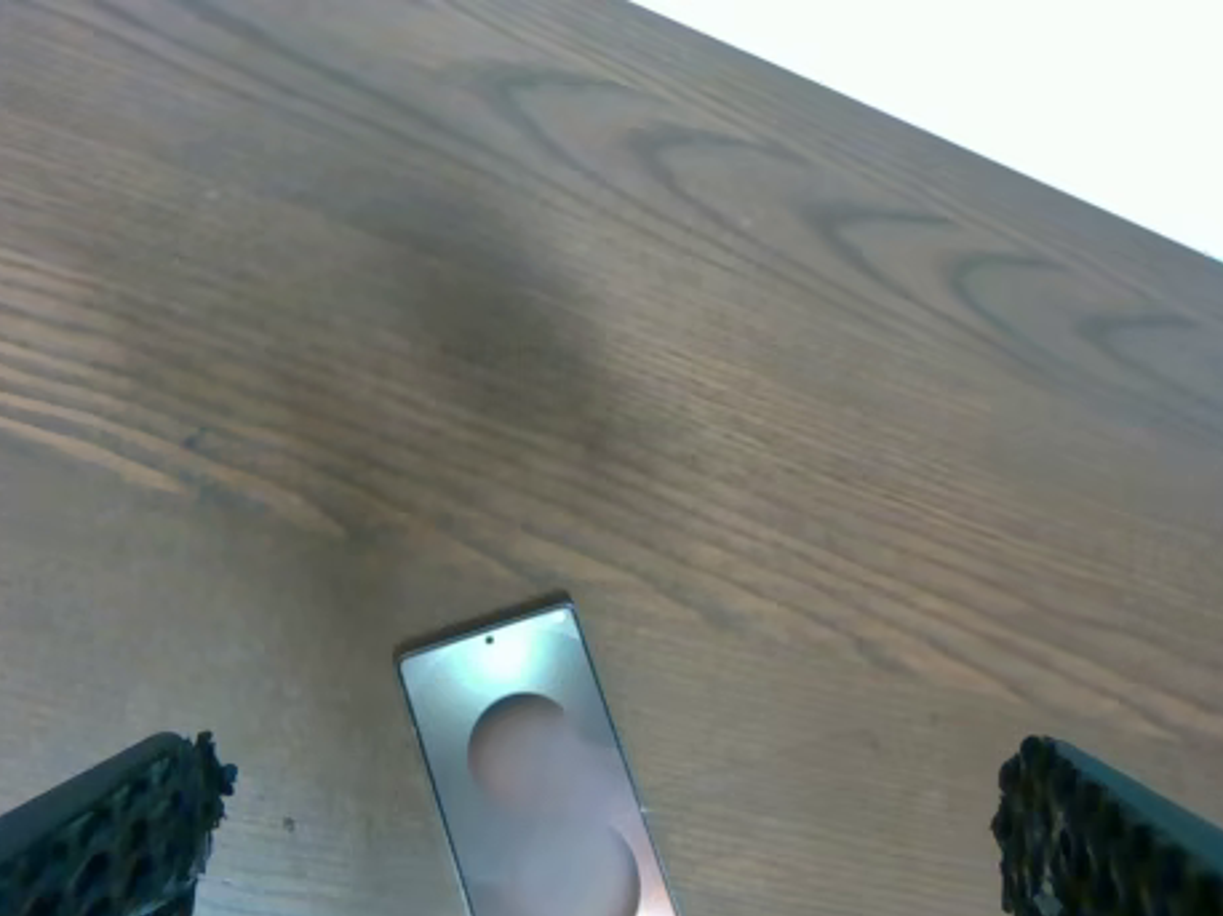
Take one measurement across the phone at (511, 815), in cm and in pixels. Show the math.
True size ≈ 7.4 cm
Edges: (448, 838), (627, 776)
Apparent size = √((627 − 448)² + (838 − 776)²) = 189 px
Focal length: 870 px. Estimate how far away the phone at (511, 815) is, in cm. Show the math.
Distance = focal length × true size ÷ apparent size = 870 × 7.4 ÷ 189 = 34.1 cm
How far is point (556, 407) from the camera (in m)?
0.403
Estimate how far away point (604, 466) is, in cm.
40.2
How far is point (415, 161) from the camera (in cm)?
42.0
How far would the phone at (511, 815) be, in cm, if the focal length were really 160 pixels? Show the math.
Distance = focal length × true size ÷ apparent size = 160 × 7.4 ÷ 189 = 6.3 cm
